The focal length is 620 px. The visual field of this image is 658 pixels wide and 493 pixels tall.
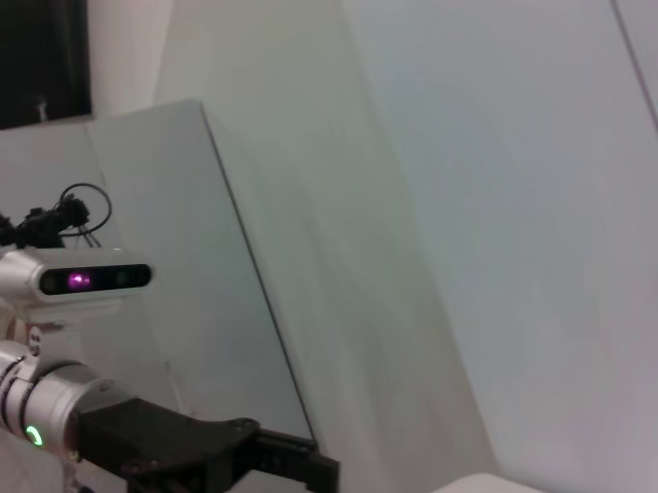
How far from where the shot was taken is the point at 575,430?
24.78 inches

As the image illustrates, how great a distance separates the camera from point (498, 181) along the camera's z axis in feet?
1.99

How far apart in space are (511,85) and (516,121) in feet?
0.10

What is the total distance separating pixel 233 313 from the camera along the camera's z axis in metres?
1.71

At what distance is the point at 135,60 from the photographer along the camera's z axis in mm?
1983

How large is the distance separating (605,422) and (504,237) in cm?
19.6

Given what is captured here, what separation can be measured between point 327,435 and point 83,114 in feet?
6.33

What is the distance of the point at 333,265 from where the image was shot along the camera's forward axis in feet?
4.26

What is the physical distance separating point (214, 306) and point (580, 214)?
4.257ft

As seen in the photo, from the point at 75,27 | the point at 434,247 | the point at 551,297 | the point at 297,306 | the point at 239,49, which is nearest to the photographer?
the point at 551,297

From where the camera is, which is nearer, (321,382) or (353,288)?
(353,288)

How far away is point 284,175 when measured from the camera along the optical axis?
1351mm

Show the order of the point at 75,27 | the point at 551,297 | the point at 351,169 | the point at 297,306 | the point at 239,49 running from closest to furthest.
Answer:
1. the point at 551,297
2. the point at 351,169
3. the point at 239,49
4. the point at 297,306
5. the point at 75,27

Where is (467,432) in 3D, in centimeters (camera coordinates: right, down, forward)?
(21.7, 30.6, 103.8)

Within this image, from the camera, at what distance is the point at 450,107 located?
2.080 feet

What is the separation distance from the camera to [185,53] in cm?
159.6

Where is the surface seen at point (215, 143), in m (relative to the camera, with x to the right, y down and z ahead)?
(-0.321, -0.280, 1.661)

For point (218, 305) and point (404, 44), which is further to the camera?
point (218, 305)

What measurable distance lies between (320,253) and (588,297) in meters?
0.82

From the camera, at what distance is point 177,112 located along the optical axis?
162.7 cm

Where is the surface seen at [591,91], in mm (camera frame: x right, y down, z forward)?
(195, -120, 481)

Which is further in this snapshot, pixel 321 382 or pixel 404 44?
pixel 321 382

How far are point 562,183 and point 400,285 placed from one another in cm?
56.9
